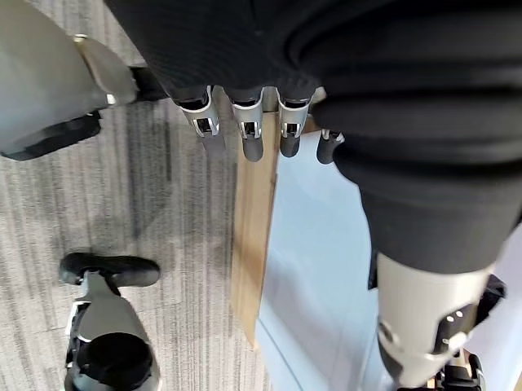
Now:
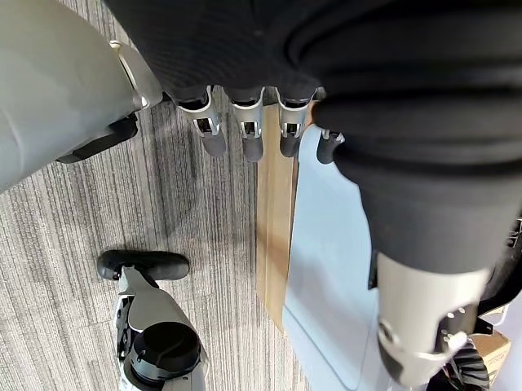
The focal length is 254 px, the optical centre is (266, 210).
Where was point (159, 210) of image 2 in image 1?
[130, 213]
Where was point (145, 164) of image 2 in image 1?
[117, 165]
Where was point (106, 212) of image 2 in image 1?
[72, 212]
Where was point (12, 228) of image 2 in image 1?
out of view
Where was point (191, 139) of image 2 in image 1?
[168, 142]
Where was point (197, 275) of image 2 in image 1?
[168, 282]
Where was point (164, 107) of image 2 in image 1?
[141, 107]
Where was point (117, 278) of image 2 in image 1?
[79, 282]
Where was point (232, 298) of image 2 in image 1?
[204, 307]
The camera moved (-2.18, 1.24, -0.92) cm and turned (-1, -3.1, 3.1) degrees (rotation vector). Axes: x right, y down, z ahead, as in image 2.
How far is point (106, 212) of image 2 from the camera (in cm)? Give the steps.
Same point in image 1: (72, 212)
Lens distortion: small
Corrected for the turn = (72, 212) rotated by (1, 3.1, -3.1) degrees = (93, 217)
Disparity in x = 93 - 106 = -13 px
Pixels from centre = 93 - 266 = -173 px
Depth = (focal length * move right - pixels from centre * move ahead) / disparity = (254 * (-2.18) - (-173) * (-0.92)) / (-13) = (-553.72 - 159.16) / (-13) = -712.88 / (-13) = 54.8 cm
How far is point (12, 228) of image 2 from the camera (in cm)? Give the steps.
Same point in image 1: out of view, so can't triangulate
Depth by eye ~ 51.2 cm
